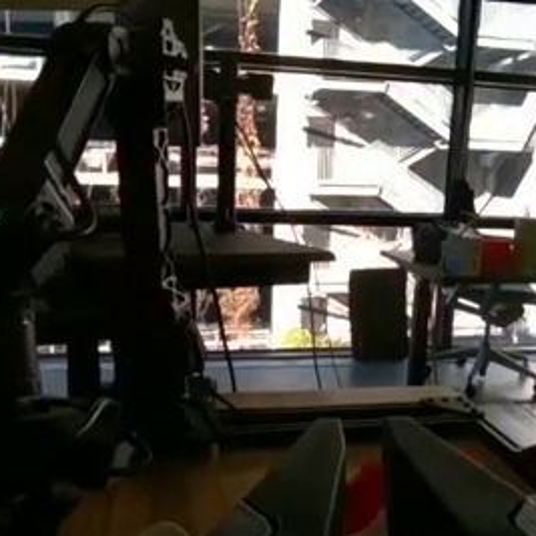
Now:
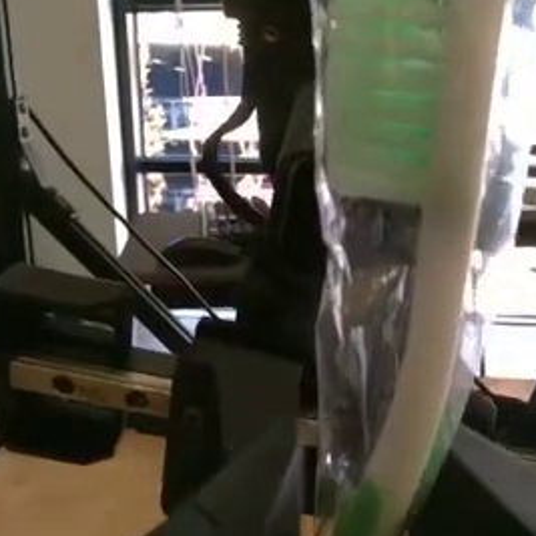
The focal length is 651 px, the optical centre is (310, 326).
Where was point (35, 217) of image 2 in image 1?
out of view
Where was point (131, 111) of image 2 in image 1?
out of view
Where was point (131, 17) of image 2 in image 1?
out of view
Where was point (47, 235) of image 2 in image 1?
out of view
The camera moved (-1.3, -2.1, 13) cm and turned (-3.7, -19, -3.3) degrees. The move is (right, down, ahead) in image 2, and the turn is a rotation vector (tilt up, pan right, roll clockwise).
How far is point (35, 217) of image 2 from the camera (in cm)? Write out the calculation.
Match in image 1: out of view, so can't triangulate
Estimated depth ~ 56.6 cm
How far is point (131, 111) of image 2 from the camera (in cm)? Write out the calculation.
Match in image 1: out of view, so can't triangulate
Estimated depth ~ 350.1 cm
